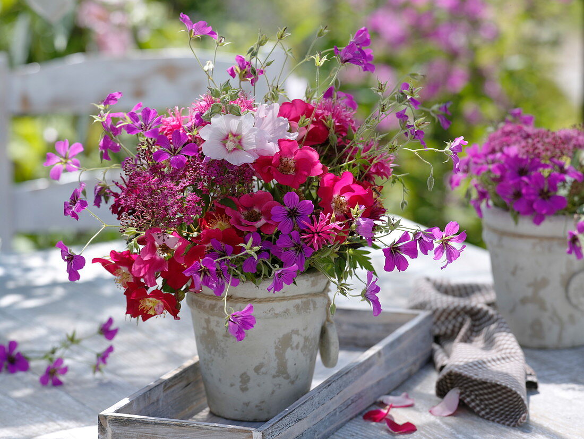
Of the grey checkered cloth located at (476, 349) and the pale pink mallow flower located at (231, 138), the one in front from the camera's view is the pale pink mallow flower.
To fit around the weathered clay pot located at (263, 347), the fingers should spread 14.7 cm.
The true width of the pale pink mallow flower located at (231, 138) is 5.0 cm.
